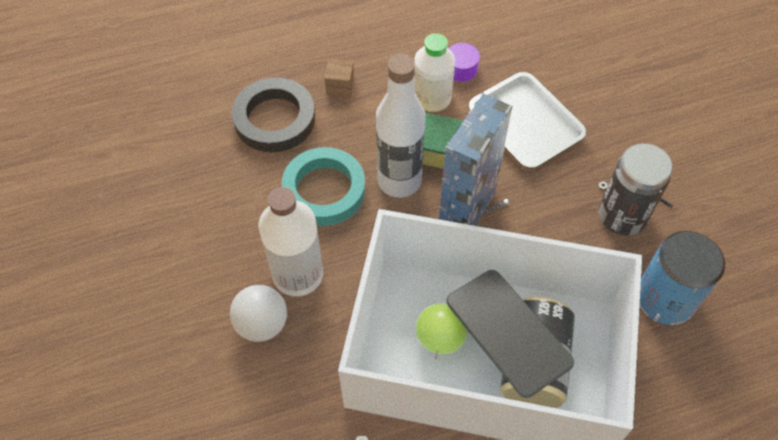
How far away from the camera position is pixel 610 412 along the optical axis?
895mm

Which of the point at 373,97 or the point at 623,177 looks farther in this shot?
the point at 373,97

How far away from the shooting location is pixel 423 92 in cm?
113.1

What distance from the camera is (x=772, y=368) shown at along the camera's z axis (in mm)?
962

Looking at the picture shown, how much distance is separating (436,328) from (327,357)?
0.141 meters

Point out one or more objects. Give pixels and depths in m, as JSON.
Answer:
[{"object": "ball", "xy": [258, 313], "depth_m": 0.931}]

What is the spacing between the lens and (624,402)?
83.5 cm

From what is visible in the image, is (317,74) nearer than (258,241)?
No

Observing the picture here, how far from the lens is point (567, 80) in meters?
1.191

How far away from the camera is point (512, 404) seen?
2.680ft

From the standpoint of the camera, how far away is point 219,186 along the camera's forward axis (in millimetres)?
1096

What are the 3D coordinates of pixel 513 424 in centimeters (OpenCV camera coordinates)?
(13.3, 22.0, 86.7)

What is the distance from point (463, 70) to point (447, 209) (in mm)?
264

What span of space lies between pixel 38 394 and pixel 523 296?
23.28 inches

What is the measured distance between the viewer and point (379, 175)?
107.2cm

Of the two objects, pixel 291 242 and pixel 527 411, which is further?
pixel 291 242

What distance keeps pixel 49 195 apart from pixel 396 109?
49.7 centimetres

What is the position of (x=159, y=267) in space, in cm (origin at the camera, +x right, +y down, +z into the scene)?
(-29.3, 6.0, 103.3)
